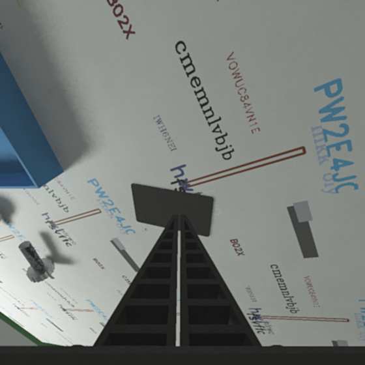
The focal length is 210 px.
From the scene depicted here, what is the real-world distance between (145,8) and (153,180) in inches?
5.08

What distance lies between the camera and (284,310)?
25.4 cm

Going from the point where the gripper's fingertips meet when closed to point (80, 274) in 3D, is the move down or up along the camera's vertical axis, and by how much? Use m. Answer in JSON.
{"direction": "down", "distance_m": 0.138}

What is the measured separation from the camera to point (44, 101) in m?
0.187

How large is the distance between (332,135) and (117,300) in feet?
1.326

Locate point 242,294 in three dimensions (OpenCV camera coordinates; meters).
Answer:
(0.076, 0.143, 0.261)

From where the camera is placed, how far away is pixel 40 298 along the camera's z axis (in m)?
0.482

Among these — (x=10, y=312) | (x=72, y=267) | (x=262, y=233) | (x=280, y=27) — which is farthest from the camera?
(x=10, y=312)

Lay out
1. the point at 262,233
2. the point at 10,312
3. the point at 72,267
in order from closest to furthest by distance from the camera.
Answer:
the point at 262,233
the point at 72,267
the point at 10,312

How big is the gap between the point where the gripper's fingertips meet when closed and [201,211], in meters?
0.088

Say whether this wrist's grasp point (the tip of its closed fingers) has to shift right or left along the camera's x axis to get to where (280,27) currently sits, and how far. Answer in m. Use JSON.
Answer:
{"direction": "right", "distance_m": 0.057}

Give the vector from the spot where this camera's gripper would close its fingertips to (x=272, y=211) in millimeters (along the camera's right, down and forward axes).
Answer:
(82, 4, 63)

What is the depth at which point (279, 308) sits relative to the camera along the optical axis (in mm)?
254

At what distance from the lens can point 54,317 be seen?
1.753 ft

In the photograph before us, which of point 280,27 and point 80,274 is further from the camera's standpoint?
point 80,274

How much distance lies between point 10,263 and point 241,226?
47.8 cm

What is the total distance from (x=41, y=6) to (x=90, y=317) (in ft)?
1.775

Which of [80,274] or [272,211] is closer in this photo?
[272,211]

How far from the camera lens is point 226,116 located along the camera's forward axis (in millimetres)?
150

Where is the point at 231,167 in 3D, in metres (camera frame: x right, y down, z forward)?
(0.041, -0.013, 0.171)

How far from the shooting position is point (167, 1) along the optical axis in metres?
0.125

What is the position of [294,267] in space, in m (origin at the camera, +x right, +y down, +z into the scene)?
(0.115, 0.088, 0.212)

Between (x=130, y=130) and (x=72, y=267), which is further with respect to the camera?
(x=72, y=267)

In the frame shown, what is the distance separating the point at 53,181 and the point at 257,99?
0.771 ft

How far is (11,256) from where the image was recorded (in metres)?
0.398

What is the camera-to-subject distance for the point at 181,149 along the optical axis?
17.5 cm

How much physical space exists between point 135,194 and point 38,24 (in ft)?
0.513
